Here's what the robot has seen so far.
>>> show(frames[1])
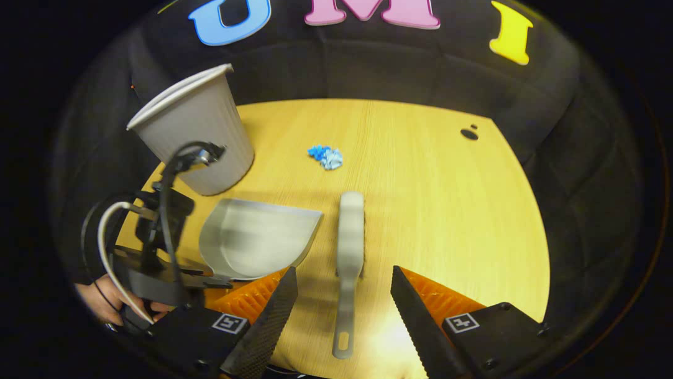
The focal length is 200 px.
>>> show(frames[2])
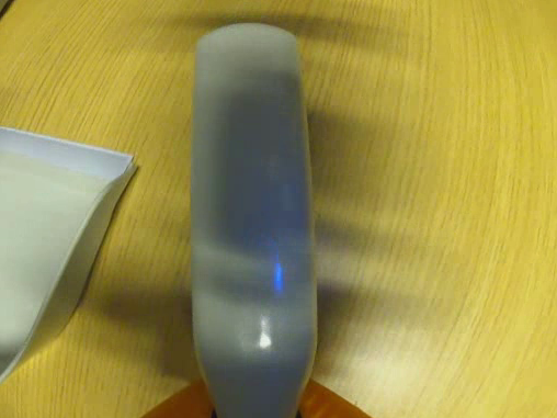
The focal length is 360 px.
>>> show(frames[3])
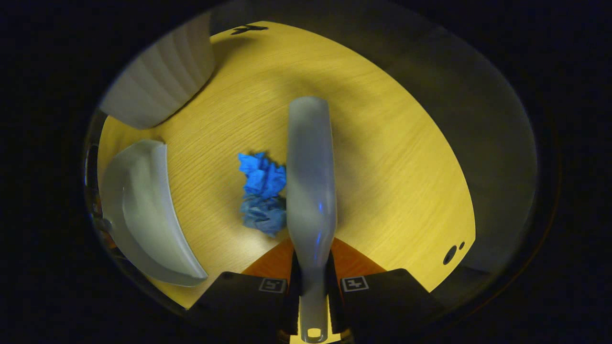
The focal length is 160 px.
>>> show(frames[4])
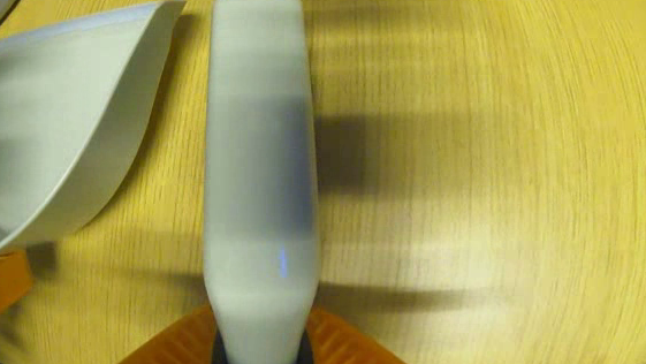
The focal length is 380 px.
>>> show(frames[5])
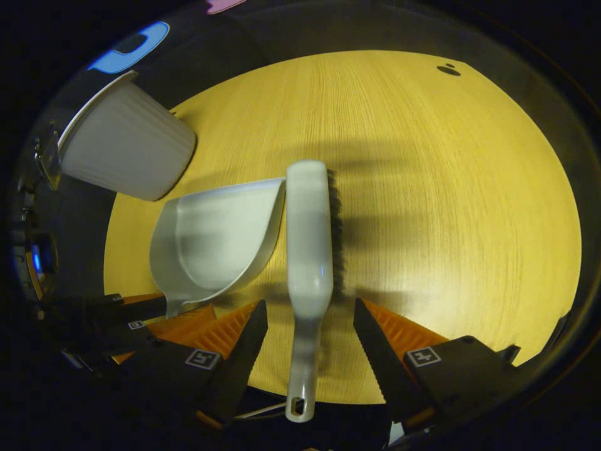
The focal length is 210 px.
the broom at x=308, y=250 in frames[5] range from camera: 16 centimetres.
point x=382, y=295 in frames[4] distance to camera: 15 centimetres.
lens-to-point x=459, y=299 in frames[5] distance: 15 centimetres.
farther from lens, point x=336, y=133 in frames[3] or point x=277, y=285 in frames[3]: Point x=336, y=133 in frames[3].
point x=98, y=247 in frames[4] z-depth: 17 centimetres.
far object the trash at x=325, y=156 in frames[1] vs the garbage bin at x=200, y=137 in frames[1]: The trash.
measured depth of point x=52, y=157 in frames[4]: 16 centimetres.
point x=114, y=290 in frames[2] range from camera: 16 centimetres.
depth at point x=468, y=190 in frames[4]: 15 centimetres.
